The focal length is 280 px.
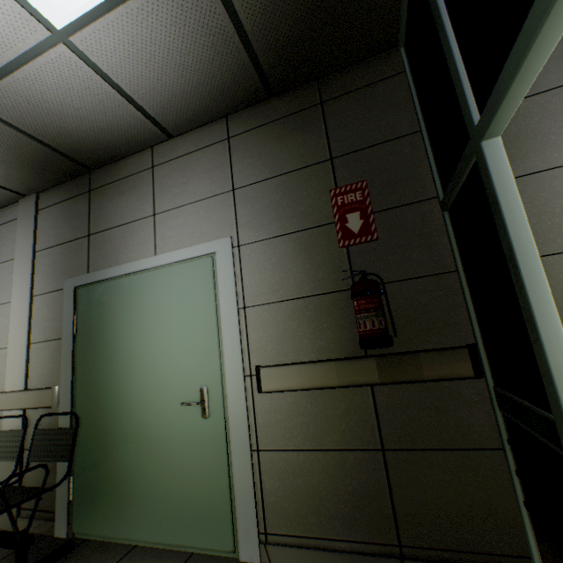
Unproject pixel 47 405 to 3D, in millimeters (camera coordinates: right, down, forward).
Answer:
(-2133, 1129, 2570)

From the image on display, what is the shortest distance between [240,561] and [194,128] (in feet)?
10.8

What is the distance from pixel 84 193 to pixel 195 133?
1.39m

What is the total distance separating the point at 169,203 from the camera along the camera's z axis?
2523 millimetres

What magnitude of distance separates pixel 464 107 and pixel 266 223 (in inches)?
53.7

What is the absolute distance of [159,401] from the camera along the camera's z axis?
2211 mm

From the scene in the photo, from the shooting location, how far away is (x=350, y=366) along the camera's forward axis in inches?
69.4

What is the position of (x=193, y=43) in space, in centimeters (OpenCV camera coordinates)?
(-58, -155, 183)

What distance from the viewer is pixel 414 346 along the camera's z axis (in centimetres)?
170

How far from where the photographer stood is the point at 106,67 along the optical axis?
75.3 inches

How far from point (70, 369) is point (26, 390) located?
586 mm

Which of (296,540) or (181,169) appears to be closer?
(296,540)

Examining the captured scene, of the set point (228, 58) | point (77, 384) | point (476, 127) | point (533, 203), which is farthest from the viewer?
point (77, 384)

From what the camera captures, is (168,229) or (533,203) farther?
(168,229)

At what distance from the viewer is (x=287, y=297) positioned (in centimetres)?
202

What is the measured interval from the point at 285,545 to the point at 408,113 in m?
2.93

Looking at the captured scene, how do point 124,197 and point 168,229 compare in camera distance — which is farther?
point 124,197

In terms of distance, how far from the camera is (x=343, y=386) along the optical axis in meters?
1.76

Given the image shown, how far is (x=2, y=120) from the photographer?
2.22 metres

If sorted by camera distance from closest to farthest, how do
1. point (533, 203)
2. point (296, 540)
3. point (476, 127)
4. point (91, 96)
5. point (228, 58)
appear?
1. point (476, 127)
2. point (533, 203)
3. point (296, 540)
4. point (228, 58)
5. point (91, 96)

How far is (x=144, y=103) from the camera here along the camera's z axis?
7.27 ft

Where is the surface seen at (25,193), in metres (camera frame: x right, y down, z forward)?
(-2.86, -0.98, 3.15)

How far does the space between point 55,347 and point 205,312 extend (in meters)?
1.71
